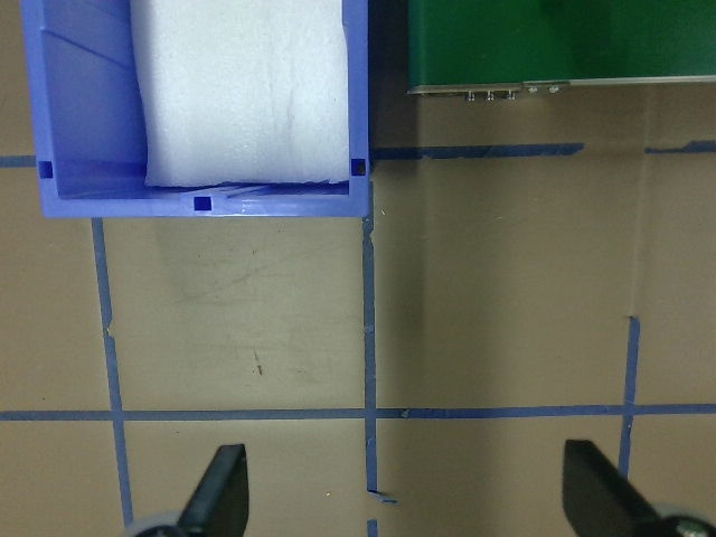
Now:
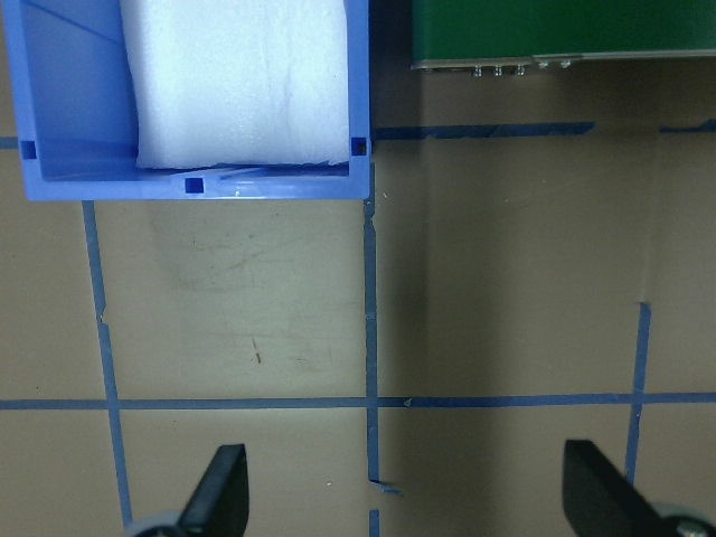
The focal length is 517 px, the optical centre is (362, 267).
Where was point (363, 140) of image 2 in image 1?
[362, 161]
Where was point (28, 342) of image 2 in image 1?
[36, 354]
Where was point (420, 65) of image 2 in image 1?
[416, 90]
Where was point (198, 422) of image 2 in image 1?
[200, 433]
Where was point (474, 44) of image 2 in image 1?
[467, 71]
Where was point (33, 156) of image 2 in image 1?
[49, 175]
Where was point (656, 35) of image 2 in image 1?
[638, 62]
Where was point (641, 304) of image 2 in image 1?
[630, 318]
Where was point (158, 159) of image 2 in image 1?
[166, 177]
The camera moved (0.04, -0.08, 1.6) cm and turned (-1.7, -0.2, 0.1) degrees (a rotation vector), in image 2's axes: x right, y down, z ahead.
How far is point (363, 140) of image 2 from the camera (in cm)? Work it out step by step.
Same point in image 1: (362, 161)
Lens distortion: small
Without the rotation = (362, 161) rotated by (1.7, 0.2, -0.1) degrees = (364, 145)
Shift in y = 145 - 140 = 5 px, too small to triangulate
Estimated depth ~ 28.9 cm
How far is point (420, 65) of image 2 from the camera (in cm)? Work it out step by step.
Same point in image 1: (416, 90)
Lens distortion: small
Without the rotation = (416, 90) rotated by (1.7, 0.2, -0.1) degrees = (418, 73)
Shift in y = 73 - 65 = 8 px, too small to triangulate
Estimated depth ~ 34.3 cm
